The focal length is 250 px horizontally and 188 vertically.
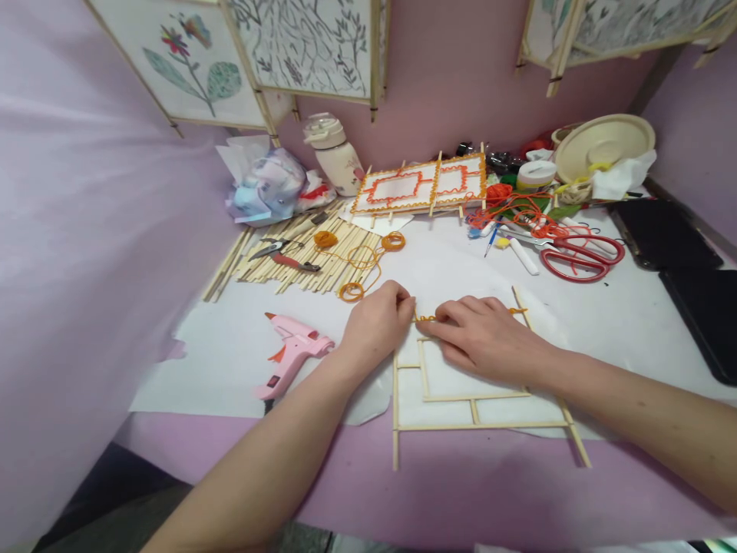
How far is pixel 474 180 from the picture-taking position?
41.0cm

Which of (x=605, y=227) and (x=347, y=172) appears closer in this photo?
(x=605, y=227)

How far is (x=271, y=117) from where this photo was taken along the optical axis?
390 mm

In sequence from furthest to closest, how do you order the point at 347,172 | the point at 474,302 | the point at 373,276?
the point at 347,172, the point at 373,276, the point at 474,302

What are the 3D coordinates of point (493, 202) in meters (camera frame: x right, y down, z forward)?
(0.217, -0.169, 0.399)

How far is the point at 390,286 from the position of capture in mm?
294

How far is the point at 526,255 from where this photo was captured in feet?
1.080

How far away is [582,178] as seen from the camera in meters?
0.373

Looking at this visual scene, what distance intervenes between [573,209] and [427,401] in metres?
0.424

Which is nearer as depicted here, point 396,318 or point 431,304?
point 396,318

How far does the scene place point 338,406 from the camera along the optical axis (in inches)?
9.98

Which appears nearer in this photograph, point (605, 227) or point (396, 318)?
point (396, 318)

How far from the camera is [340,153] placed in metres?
0.489

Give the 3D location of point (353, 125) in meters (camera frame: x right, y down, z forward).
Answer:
(-0.028, -0.439, 0.552)

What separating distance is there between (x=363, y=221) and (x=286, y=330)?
0.286 meters

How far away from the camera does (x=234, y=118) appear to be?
390mm

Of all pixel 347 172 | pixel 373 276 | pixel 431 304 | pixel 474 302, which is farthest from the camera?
pixel 347 172

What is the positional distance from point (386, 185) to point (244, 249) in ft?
1.099

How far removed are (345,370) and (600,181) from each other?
48.3cm

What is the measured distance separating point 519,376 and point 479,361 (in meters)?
0.037

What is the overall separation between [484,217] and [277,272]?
378 mm

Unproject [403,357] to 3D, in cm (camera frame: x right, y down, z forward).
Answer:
(4.3, 12.9, 29.1)

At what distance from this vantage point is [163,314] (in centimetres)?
42.7
